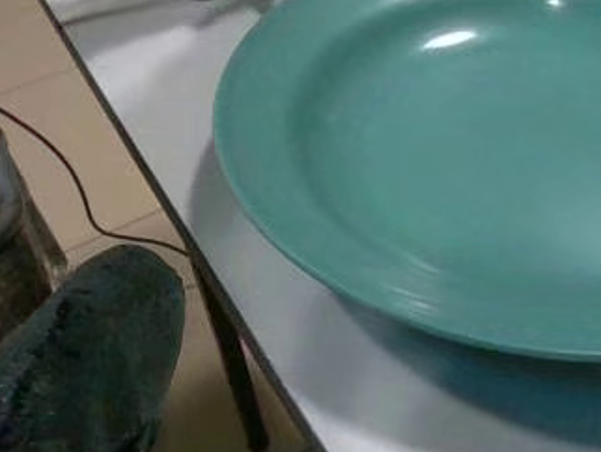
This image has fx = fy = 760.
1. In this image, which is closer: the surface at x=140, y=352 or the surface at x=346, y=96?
The surface at x=140, y=352
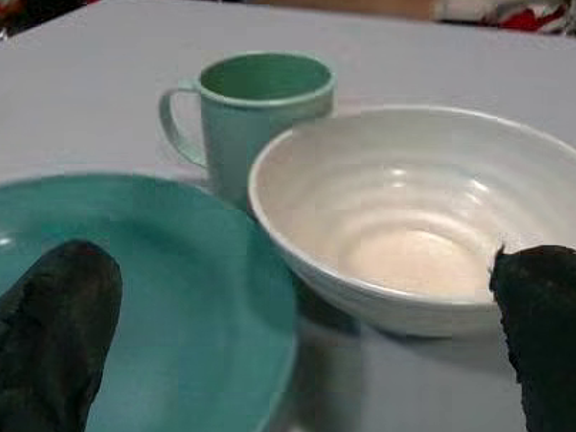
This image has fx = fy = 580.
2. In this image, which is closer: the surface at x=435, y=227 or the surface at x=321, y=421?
The surface at x=321, y=421
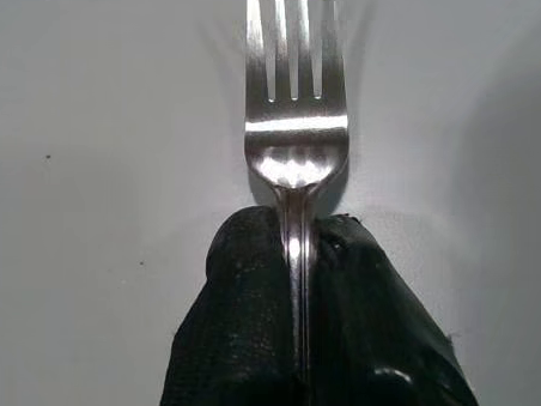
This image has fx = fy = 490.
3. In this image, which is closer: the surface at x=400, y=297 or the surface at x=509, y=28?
The surface at x=400, y=297
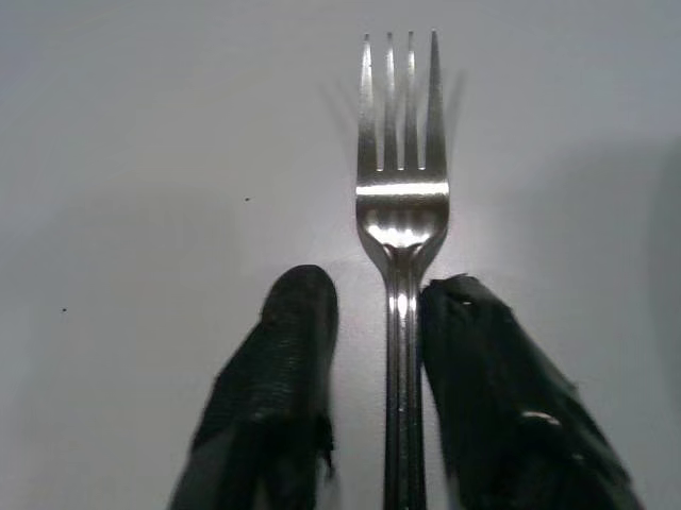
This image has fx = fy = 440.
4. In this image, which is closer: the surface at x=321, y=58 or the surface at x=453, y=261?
The surface at x=453, y=261
